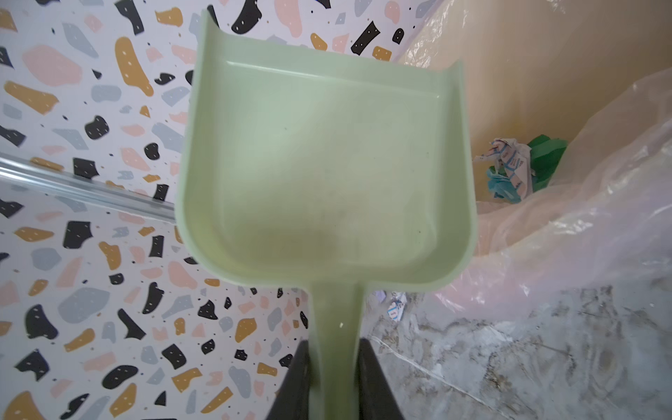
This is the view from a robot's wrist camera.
### is pixel (109, 373) closer than 90 centimetres to the camera
Answer in JSON.
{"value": true}

### Straight-line distance, pixel (297, 140) to pixel (96, 150), in centimetres? Answer in JSON.
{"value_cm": 53.7}

### Pixel (537, 241) closer than 8.5 centimetres to the lens? Answer in JSON.
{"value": false}

### Which of pixel (297, 140) and pixel (254, 379) is the camera farther from? Answer in JSON.
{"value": "pixel (254, 379)"}

### Depth-wise, which is further back, pixel (347, 323) or pixel (96, 150)? Answer in JSON.
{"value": "pixel (96, 150)"}

### Pixel (111, 356) is how far from the camera, in centimetres? Answer in JSON.
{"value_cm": 38.6}

